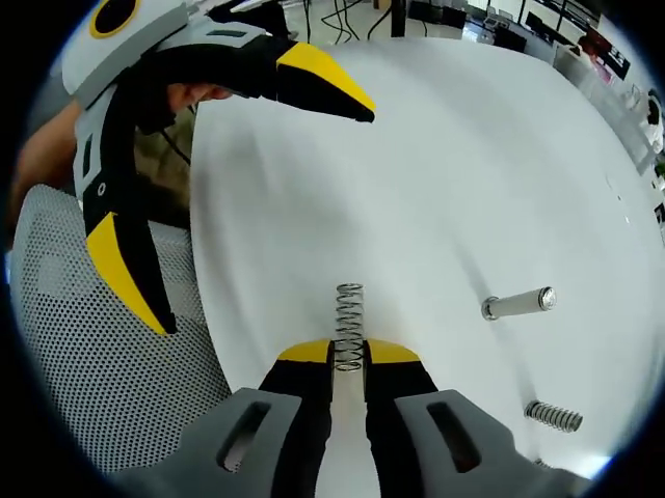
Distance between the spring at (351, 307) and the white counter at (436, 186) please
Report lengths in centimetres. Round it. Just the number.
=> 11
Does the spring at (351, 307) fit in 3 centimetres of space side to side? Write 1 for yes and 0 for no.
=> 1
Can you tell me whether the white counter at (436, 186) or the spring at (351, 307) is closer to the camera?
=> spring
